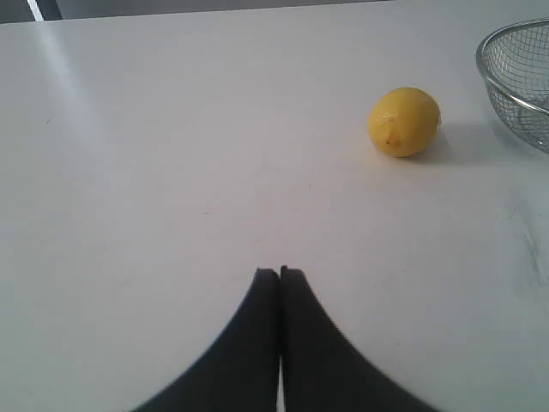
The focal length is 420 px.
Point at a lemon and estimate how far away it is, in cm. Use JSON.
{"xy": [404, 121], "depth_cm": 33.6}
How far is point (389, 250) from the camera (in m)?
0.292
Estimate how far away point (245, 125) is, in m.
0.417
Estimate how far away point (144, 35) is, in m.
0.611
